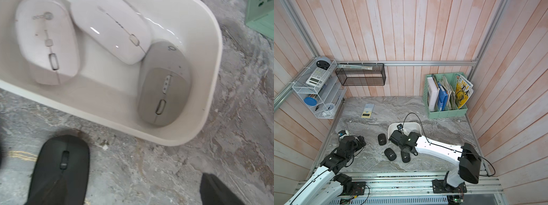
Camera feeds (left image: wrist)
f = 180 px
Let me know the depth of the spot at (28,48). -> The depth is 18.2 centimeters.
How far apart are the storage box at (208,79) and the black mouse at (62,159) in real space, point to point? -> Just about 18.9 centimeters.
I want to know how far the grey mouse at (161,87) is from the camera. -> 22.4 centimeters or so.
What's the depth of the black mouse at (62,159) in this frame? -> Approximately 19.8 centimeters.
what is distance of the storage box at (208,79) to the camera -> Looks like 22.0 centimeters.
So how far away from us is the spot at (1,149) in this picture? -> Roughly 20.2 centimeters.
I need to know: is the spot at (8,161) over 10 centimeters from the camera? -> Yes
